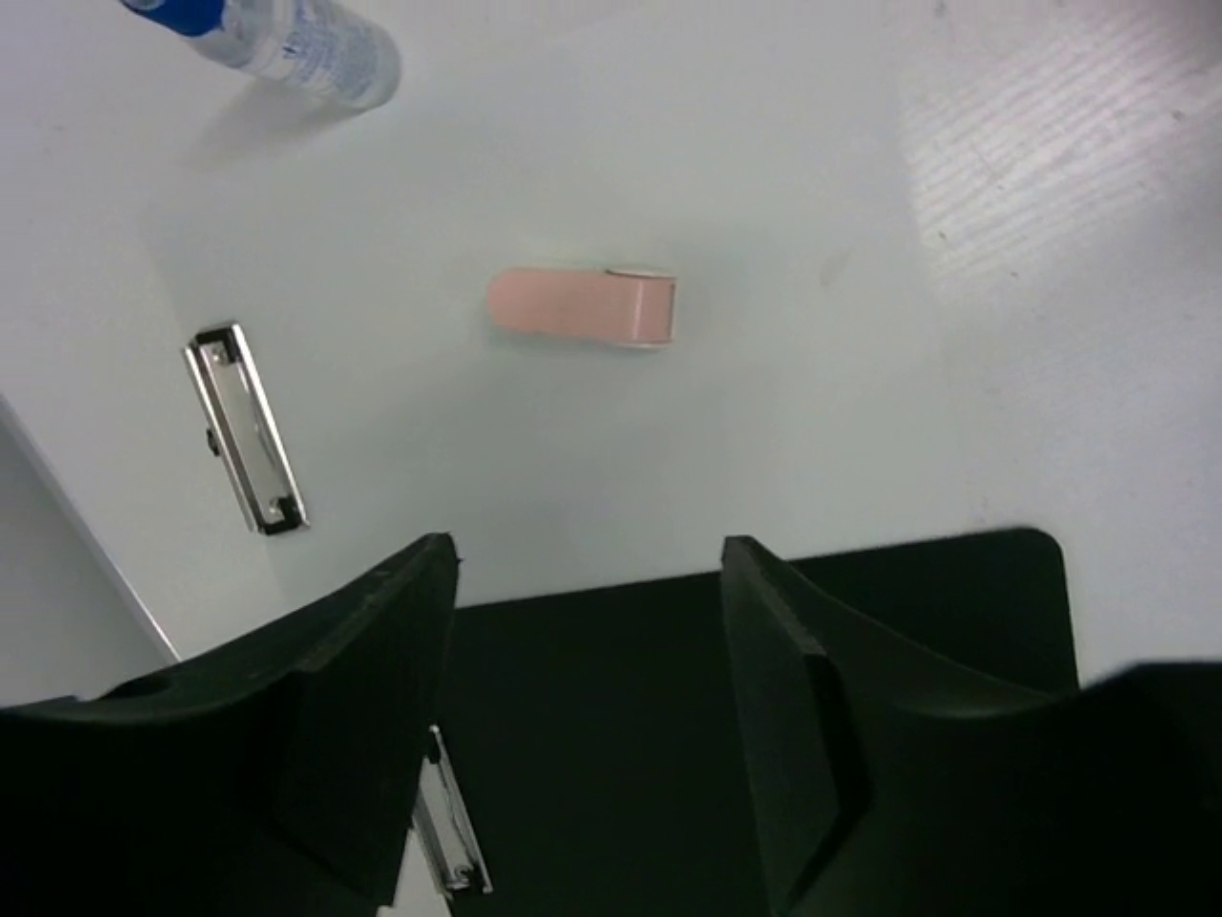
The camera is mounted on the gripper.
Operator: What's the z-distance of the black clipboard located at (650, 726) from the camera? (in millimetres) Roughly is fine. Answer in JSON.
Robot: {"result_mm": 331}
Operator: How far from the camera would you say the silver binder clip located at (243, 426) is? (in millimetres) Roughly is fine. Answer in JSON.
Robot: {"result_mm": 336}
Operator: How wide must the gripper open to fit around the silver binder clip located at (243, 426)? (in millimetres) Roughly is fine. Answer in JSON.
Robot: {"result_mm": 32}
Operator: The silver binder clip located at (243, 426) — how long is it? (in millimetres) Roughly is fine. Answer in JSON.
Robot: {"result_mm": 94}
